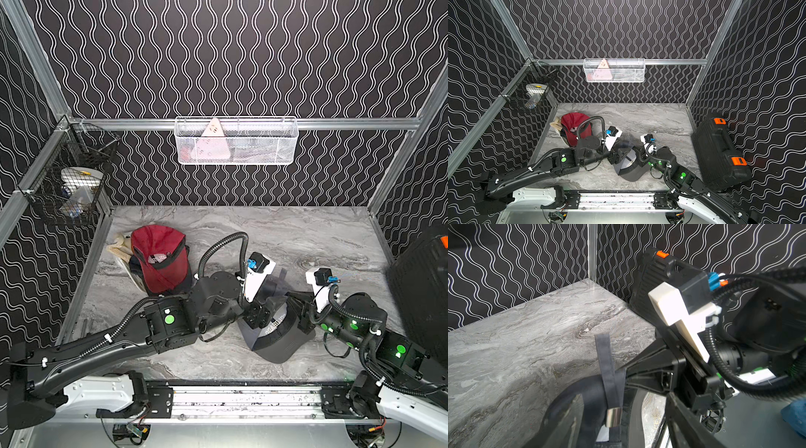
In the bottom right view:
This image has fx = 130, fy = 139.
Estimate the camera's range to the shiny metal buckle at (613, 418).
~14.7 centimeters

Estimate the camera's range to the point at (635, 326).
~60.8 centimeters

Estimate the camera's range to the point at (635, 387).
~16.7 centimeters

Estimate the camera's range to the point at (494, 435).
~28.7 centimeters

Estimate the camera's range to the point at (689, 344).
~15.2 centimeters

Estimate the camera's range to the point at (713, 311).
~11.9 centimeters

